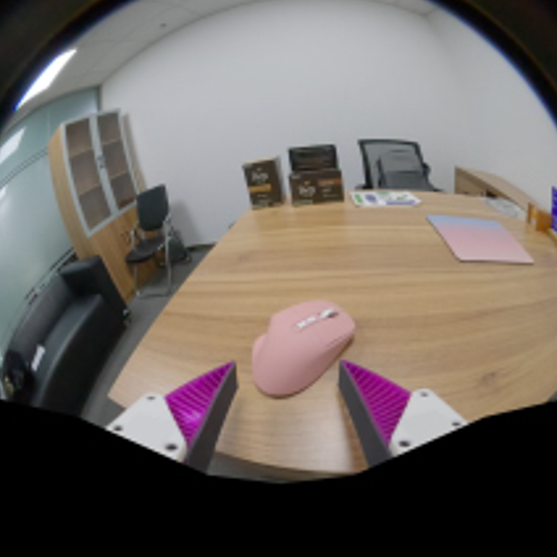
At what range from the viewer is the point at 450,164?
132.2 cm

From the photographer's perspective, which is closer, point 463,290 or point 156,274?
point 463,290

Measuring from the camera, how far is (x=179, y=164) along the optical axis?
1.854m

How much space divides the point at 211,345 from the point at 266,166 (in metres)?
0.526

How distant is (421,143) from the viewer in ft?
4.317

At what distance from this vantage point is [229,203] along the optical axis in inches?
79.69

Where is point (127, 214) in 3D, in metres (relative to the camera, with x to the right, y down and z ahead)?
(-1.462, -0.614, 1.801)

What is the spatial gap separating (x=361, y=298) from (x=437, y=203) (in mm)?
494

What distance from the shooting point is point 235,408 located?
0.654ft

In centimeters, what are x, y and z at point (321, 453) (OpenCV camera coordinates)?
(3.6, 14.7, 14.8)

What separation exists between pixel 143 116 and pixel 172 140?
20.57 inches

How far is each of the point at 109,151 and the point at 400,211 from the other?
7.817 ft

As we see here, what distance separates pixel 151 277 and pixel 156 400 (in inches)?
95.06

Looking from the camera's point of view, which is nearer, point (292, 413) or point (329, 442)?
point (329, 442)

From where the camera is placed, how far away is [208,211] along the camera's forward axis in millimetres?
2108

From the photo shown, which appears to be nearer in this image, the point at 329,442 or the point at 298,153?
the point at 329,442

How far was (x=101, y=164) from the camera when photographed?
1371 millimetres

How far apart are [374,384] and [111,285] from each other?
1.752 m

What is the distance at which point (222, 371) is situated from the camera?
0.449 ft

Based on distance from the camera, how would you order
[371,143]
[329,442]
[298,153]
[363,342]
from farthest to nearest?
[371,143] > [298,153] > [363,342] > [329,442]

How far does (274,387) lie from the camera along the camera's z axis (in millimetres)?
199

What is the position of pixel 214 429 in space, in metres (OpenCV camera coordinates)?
(-0.032, 0.075, 0.092)

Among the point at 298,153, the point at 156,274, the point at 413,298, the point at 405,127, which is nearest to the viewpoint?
the point at 413,298
